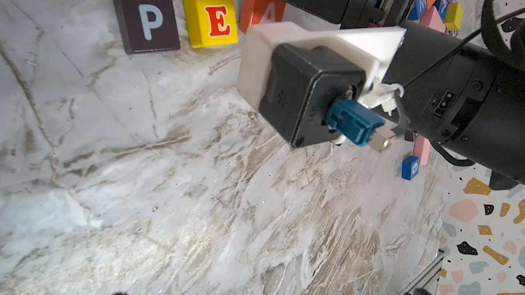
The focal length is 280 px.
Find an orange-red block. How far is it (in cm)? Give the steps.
Pixel: (263, 8)
Edge pixels: (242, 8), (282, 16)
Size in the image = √((282 - 242)² + (16 - 8)²) = 41 px
Physical size ≈ 3.0 cm
Distance = focal length · physical size / size in the image = 280 · 3.0 / 41 = 20.5 cm
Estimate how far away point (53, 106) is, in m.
0.15
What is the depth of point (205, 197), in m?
0.23
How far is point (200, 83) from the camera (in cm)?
20.5
